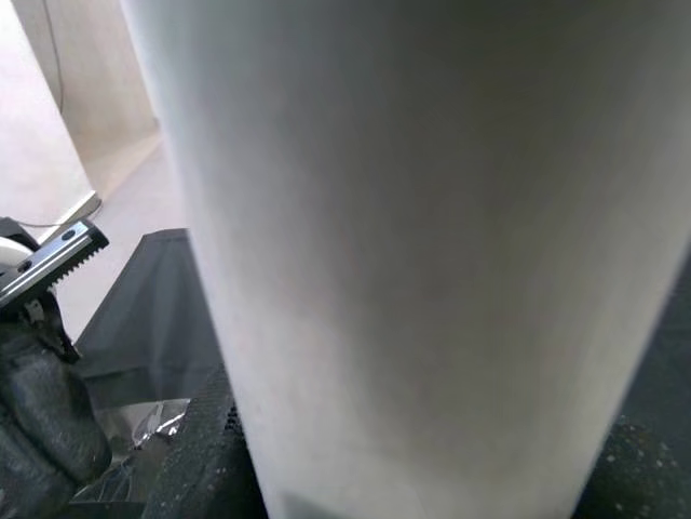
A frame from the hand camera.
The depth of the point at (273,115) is 1.6 inches.
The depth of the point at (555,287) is 1.8 inches.
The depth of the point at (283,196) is 1.7 inches.
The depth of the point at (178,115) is 1.8 inches.
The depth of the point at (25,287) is 7.6 inches.
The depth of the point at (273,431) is 2.4 inches.
